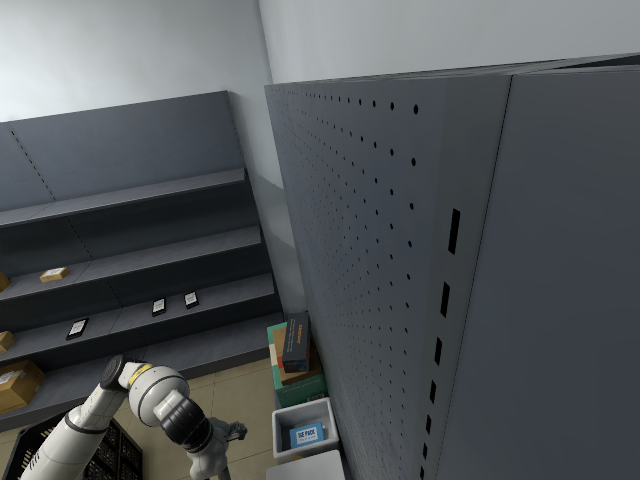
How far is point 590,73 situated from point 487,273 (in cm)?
6.9

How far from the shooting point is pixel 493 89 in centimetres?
8.9

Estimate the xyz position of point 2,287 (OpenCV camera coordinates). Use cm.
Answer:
(-204.5, 30.6, 181.9)

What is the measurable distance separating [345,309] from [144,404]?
730mm

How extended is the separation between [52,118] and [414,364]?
7.423 ft

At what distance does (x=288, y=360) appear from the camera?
49.05 inches

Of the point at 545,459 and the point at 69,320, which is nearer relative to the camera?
the point at 545,459

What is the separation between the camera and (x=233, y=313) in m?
2.545

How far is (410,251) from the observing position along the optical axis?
0.564ft

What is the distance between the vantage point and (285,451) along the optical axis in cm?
112.2

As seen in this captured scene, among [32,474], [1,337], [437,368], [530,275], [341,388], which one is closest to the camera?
[530,275]

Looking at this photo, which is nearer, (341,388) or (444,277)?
(444,277)

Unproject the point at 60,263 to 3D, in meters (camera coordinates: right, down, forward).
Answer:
(-1.832, 0.166, 1.993)

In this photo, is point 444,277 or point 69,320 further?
point 69,320

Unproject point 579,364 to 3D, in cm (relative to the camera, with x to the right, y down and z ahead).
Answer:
(7.5, 3.6, 8.1)

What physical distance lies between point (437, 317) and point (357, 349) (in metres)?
0.283

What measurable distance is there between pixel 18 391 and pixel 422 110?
319.6 cm

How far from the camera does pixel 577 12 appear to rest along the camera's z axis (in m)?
0.155

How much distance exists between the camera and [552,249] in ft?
0.268

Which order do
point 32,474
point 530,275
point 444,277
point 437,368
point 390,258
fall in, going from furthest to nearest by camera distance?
point 32,474
point 390,258
point 437,368
point 444,277
point 530,275

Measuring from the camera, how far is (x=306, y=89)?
1.184 ft

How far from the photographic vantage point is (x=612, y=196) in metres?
0.065

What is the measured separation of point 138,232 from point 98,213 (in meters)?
0.258
